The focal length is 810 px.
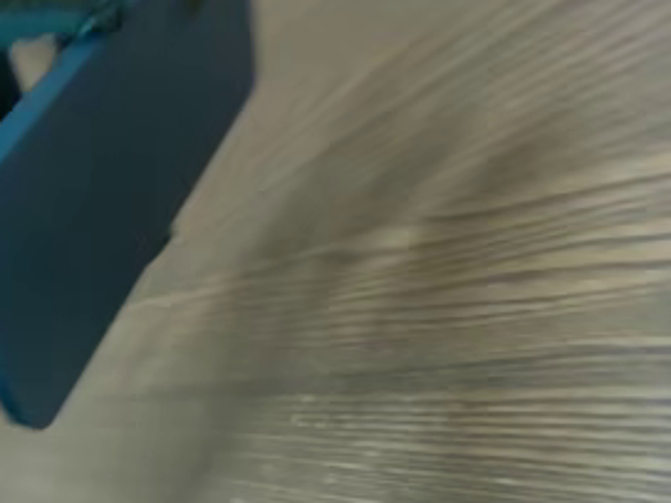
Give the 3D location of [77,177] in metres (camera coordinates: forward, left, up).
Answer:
(0.192, 0.061, 0.017)

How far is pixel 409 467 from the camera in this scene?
29.7 cm

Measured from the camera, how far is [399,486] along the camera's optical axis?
297 mm

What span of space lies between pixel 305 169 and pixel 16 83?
211mm

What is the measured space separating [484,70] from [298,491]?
0.679 ft

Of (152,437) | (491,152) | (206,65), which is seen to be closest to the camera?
(206,65)

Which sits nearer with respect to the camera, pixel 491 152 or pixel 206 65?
pixel 206 65

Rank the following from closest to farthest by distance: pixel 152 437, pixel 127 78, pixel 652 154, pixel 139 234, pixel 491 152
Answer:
pixel 127 78, pixel 139 234, pixel 652 154, pixel 491 152, pixel 152 437

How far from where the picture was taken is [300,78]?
20.77 inches

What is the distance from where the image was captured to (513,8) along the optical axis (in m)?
0.379

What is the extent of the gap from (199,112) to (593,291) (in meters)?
0.141

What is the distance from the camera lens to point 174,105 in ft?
0.766

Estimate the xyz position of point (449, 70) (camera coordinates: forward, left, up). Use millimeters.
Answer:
(397, -55, 86)

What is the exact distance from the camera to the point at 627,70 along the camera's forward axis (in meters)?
0.305

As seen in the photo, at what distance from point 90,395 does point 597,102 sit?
41.9cm

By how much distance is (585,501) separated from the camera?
0.237 meters

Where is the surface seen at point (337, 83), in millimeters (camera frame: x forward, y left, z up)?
(483, -1, 98)

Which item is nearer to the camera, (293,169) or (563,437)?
(563,437)

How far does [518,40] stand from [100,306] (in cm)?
23.5

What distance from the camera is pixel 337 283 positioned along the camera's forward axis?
39.0 centimetres

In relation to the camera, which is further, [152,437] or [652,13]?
[152,437]

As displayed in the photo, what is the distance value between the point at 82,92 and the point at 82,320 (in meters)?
0.058

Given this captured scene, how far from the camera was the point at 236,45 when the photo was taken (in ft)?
0.884
